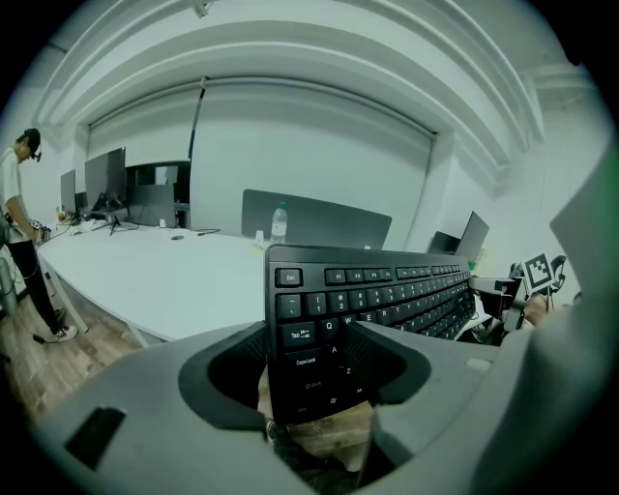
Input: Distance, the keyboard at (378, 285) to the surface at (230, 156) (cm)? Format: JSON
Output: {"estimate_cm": 108.9}
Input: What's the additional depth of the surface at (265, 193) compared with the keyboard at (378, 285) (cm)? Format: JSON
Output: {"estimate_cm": 52.9}
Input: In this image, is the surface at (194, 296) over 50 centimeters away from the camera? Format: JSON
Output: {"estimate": false}
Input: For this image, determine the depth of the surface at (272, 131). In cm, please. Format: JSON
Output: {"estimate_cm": 76.5}
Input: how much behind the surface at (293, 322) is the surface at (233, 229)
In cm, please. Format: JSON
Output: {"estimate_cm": 87.8}
